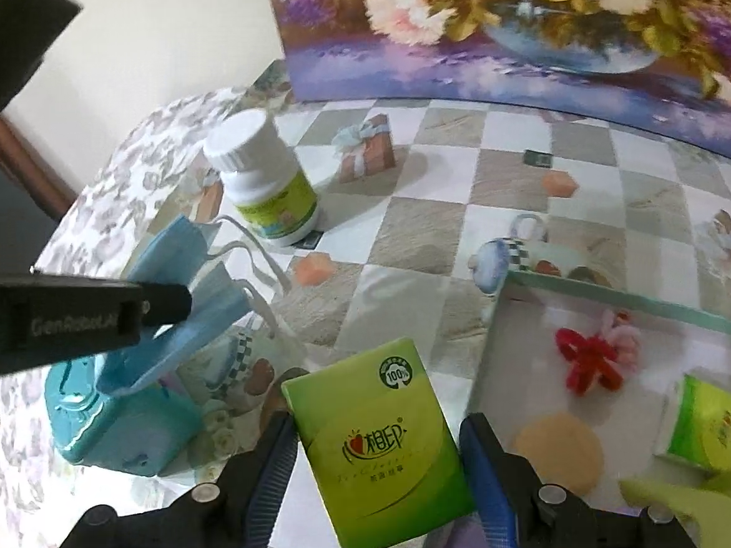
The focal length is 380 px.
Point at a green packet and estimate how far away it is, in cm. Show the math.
Pixel: (368, 417)
Opposite edges: (313, 472), (446, 423)
Size in the image = sqrt((446 - 313)**2 + (472 - 423)**2) = 142 px
Physical size ~ 4.4 cm
Depth = focal length * physical size / size in the image = 380 * 4.4 / 142 = 11.8 cm
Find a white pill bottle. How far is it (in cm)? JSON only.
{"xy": [264, 181], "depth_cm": 24.1}
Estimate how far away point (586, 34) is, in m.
0.24
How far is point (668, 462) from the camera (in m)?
0.16
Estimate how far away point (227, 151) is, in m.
0.21
